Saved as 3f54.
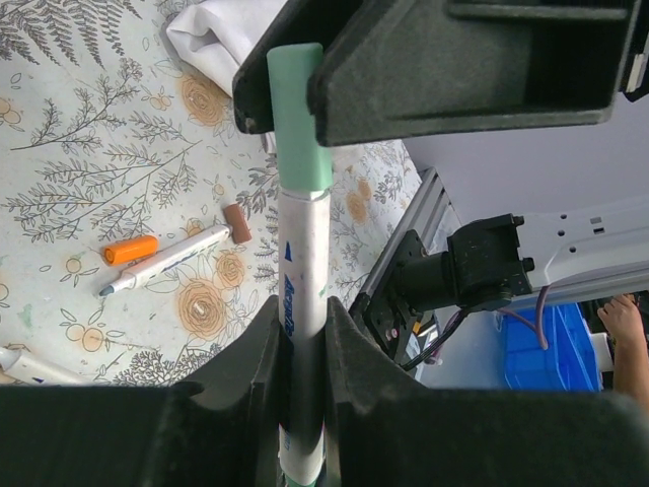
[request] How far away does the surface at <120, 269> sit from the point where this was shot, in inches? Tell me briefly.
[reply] The depth is 10.1 inches.
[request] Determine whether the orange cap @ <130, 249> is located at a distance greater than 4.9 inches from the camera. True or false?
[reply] True
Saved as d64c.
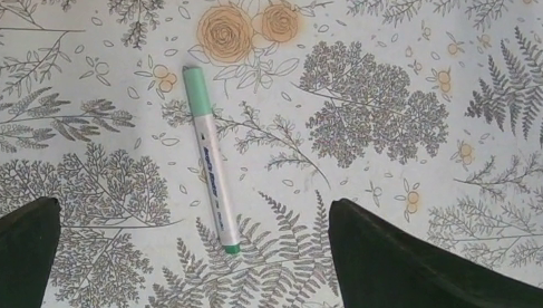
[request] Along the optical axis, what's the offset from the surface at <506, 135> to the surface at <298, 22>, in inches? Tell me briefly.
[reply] I'd say -3.1 inches.
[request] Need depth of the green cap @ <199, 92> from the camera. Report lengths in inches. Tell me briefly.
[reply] Depth: 11.9 inches.
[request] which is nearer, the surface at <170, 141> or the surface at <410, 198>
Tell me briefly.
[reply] the surface at <170, 141>
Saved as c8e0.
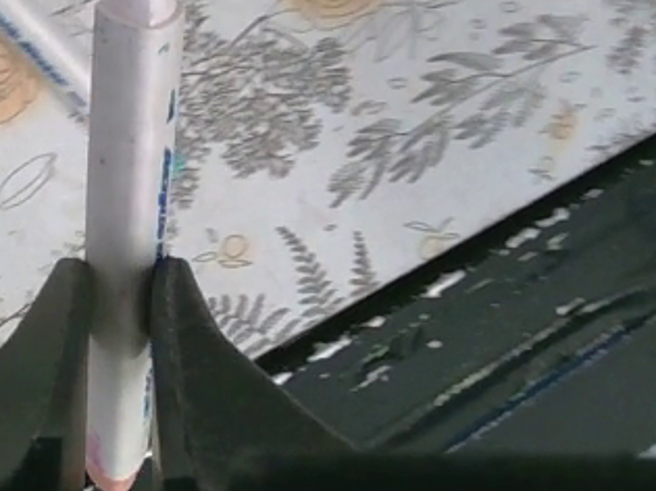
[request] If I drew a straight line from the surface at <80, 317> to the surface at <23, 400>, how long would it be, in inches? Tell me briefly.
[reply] They're about 1.1 inches apart.
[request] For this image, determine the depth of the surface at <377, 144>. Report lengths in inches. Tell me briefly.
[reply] 11.3 inches from the camera.
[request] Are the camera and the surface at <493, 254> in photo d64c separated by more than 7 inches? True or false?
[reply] True
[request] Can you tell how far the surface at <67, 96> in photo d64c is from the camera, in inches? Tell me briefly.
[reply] I'd say 10.9 inches.
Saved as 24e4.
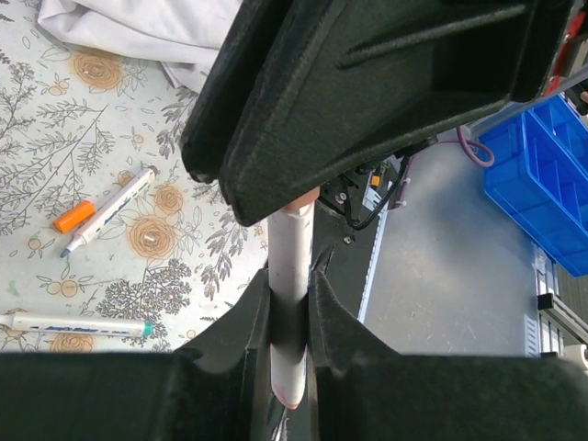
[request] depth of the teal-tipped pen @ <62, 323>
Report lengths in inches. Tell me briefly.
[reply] Roughly 11.0 inches.
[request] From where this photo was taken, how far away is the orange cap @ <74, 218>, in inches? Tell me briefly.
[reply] Looks like 12.2 inches.
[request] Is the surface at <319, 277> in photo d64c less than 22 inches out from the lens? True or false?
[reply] True
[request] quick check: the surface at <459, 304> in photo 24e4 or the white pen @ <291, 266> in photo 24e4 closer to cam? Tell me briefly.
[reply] The white pen @ <291, 266> in photo 24e4.
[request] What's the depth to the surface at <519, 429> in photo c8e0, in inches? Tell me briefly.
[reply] 13.9 inches.
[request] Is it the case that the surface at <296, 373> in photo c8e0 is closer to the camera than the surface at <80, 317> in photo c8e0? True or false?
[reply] False
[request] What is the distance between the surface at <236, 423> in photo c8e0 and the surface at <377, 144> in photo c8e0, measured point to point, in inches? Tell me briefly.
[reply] Straight line: 8.3 inches.
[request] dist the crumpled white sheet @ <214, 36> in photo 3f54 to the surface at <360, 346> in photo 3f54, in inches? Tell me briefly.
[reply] About 13.9 inches, straight-line.
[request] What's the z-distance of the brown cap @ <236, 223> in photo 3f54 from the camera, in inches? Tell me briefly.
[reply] Somewhere near 13.3 inches.
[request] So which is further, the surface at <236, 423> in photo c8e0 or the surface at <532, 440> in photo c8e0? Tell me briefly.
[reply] The surface at <532, 440> in photo c8e0 is more distant.
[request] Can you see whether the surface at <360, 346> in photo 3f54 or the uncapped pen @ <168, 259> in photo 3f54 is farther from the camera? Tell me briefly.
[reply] The uncapped pen @ <168, 259> in photo 3f54 is further away.
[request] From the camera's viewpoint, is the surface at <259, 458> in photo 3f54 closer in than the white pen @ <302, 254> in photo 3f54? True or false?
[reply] True
